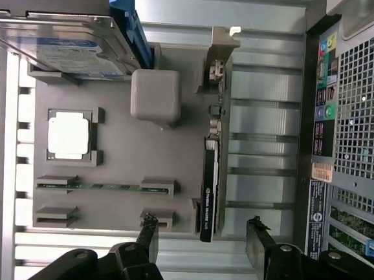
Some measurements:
which one is more distant the gpu @ (210, 181) or the grey fixture @ (114, 163)
the grey fixture
please estimate depth for the spot at pixel (346, 134)
[mm] A rough figure will do.
225 mm
I'd like the distance from the camera to the spot at pixel (129, 163). [mm] A rough figure will do.
289 mm
Let me know the depth of the spot at pixel (223, 176). [mm] A rough figure will do.
285 mm
Between the spot at pixel (158, 279) and the spot at pixel (104, 215), which is further from where the shot was taken?
the spot at pixel (104, 215)
Given the spot at pixel (100, 98) and the spot at pixel (102, 48), return the one farther from the camera.
the spot at pixel (100, 98)
